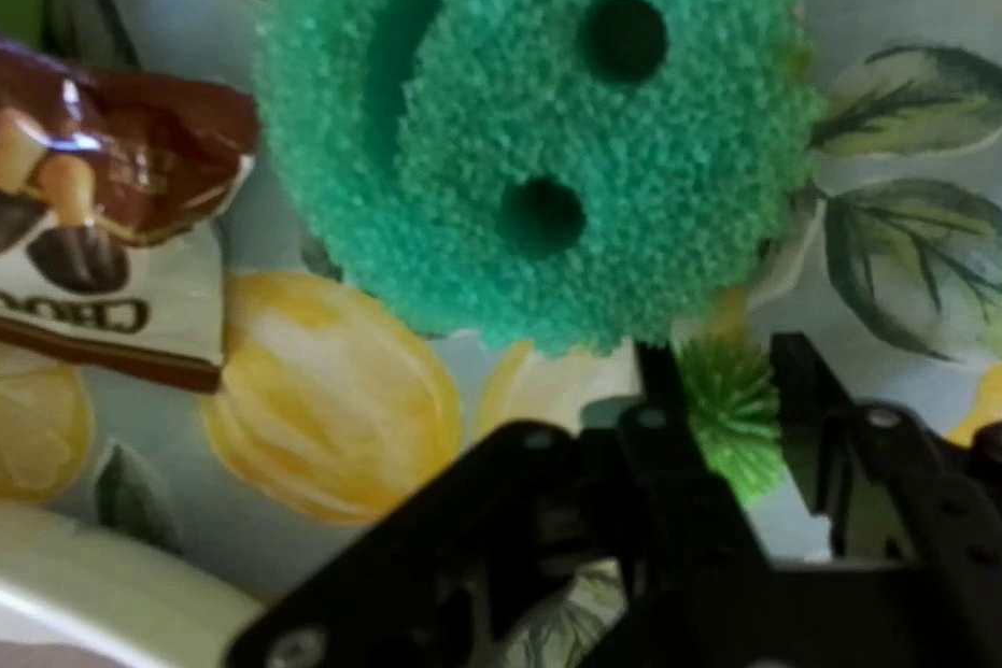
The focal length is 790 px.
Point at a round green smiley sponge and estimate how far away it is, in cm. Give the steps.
Pixel: (539, 101)
Edge pixels: (265, 123), (812, 123)
Span in pixels = 812 - 265 = 547 px
Real span ≈ 9.7 cm
Depth = focal length · real span / span in pixels = 790 · 9.7 / 547 = 14.0 cm
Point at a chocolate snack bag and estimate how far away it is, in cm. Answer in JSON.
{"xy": [70, 166], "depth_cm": 16.5}
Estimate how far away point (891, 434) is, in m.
0.119
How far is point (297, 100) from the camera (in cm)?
14.1
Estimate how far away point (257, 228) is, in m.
0.191
